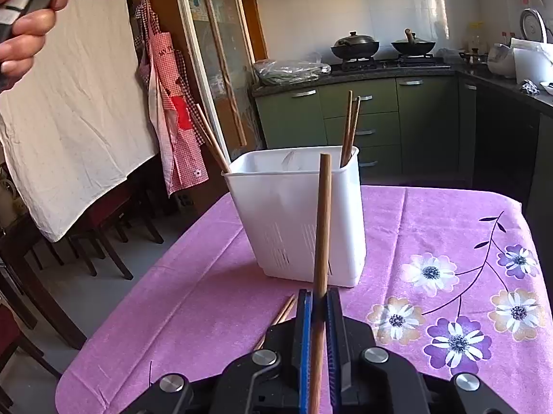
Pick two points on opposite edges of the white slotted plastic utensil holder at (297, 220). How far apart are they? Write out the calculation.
Real span ~ 16.3 cm
Edges: (289, 148), (301, 281)
Apparent span = sqrt((301 - 289)**2 + (281 - 148)**2) = 134 px
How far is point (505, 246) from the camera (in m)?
0.35
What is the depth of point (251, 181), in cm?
29.8
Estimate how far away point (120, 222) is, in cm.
212.9
